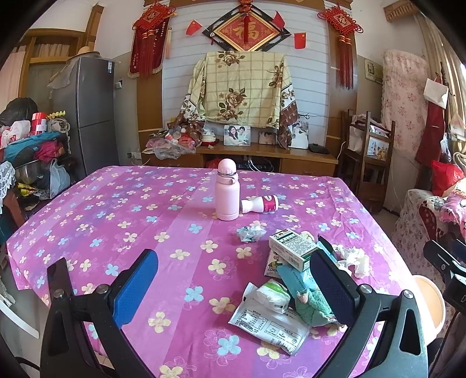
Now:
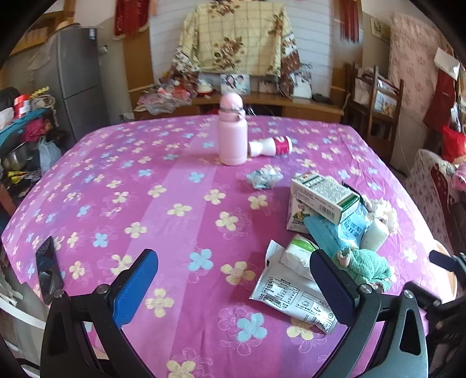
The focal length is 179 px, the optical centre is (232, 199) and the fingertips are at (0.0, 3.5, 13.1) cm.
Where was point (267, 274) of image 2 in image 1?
[243, 306]
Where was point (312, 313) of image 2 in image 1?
[277, 338]
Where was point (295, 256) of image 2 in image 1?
[263, 294]
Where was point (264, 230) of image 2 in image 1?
[246, 274]
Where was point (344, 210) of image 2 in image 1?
[305, 260]
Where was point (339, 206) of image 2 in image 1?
[302, 258]
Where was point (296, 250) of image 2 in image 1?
[266, 290]
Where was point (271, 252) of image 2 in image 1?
[248, 291]
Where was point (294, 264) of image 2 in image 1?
[262, 300]
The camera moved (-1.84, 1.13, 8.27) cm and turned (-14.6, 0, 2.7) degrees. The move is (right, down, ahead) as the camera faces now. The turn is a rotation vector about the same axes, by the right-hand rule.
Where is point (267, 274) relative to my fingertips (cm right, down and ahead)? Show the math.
Match in image 1: (243, 306)
Lens distortion: too large to triangulate
Depth ≈ 19.7 cm
Right of the camera ≈ 4.2 cm
Down from the camera ≈ 8.9 cm
From the fingertips = (right, down, depth) − fingertips = (4.2, 8.9, 19.7) − (0.0, 3.5, 13.1) = (4.2, 5.4, 6.6) cm
Between the fingers? no
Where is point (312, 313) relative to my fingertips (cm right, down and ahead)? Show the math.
Match in image 1: (277, 338)
Lens distortion: too large to triangulate
Depth ≈ 16.5 cm
Right of the camera ≈ 9.4 cm
Down from the camera ≈ 13.5 cm
From the fingertips = (right, down, depth) − fingertips = (9.4, 13.5, 16.5) − (0.0, 3.5, 13.1) = (9.4, 10.0, 3.4) cm
Between the fingers? no
